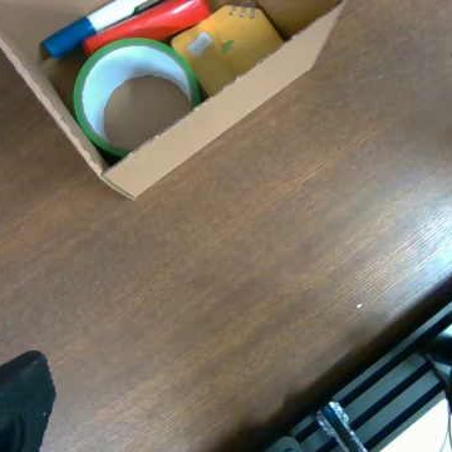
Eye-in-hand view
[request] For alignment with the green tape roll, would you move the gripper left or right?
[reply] left
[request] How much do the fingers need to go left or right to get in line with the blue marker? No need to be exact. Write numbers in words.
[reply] left fifteen centimetres
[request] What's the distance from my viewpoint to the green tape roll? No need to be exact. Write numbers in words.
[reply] thirty-one centimetres
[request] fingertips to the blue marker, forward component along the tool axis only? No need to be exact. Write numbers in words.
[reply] twenty-seven centimetres
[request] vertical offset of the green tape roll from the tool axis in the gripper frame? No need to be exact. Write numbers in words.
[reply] up five centimetres
